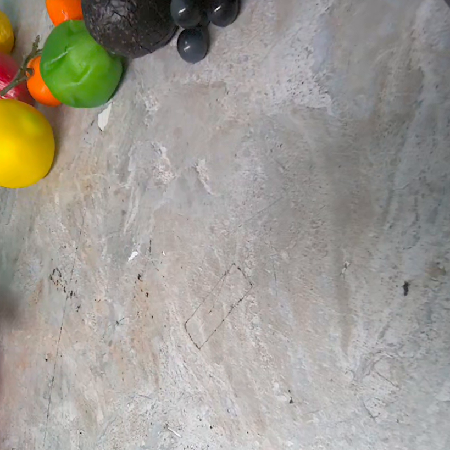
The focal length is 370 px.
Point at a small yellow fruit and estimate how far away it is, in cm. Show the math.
Position in the image: (11, 142)
Opposite edges: (4, 187), (21, 102)
Apparent span = sqrt((21 - 4)^2 + (187 - 102)^2) = 87 px
Physical span: about 7.1 cm
Distance = focal length * physical span / apparent span = 370 * 7.1 / 87 = 30.2 cm
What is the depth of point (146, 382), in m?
0.255
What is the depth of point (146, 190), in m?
0.263
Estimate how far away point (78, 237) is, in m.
0.315
